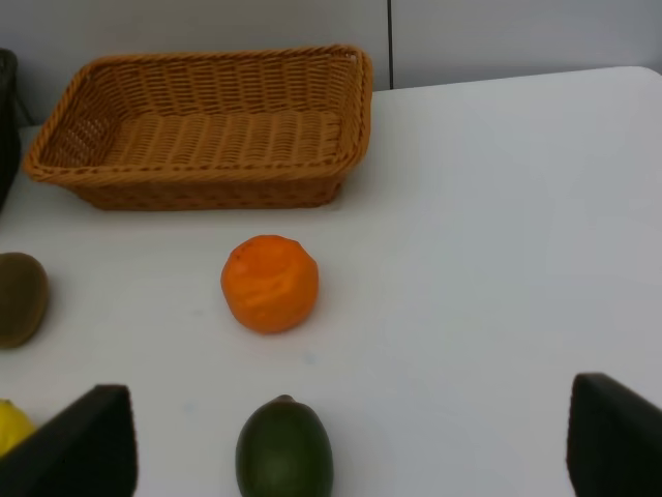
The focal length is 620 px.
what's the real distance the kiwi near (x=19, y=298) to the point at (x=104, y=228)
11.7 cm
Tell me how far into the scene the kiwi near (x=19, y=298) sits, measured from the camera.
46.4 cm
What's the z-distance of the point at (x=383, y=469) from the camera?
38.6 cm
